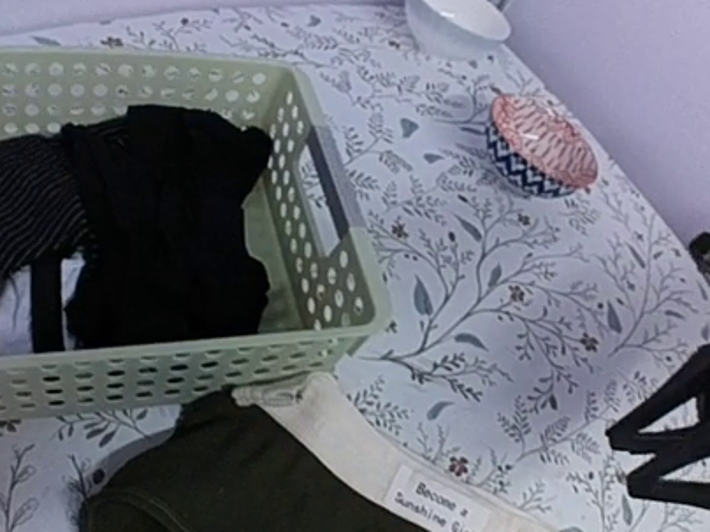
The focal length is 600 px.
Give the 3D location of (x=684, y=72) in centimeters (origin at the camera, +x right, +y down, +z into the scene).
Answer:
(38.6, -23.4, 61.2)

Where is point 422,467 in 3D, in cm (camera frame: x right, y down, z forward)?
(3.9, 11.8, 33.5)

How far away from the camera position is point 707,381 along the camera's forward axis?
0.276 metres

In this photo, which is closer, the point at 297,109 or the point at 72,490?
the point at 72,490

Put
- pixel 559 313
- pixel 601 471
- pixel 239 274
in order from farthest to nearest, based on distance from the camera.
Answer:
pixel 559 313
pixel 601 471
pixel 239 274

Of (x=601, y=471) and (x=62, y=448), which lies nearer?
(x=62, y=448)

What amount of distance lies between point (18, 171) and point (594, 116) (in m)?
0.669

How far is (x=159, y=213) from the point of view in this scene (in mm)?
317

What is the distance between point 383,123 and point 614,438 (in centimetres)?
33.8

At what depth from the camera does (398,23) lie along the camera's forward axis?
0.656m

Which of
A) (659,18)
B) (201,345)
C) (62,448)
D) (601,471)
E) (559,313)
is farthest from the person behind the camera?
(659,18)

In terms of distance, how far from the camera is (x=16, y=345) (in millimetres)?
267

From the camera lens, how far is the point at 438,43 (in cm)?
60.2

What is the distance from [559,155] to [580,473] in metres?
0.309

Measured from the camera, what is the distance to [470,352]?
16.08 inches

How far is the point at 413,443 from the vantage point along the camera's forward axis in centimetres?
35.0

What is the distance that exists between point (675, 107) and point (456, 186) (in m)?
0.343

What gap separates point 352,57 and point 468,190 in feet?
0.607

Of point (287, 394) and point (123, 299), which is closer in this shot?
point (123, 299)

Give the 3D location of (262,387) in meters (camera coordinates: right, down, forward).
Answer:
(-0.049, 0.064, 0.310)

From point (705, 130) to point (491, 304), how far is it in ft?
1.309

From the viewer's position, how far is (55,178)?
1.020ft

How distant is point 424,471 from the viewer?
33.4 cm
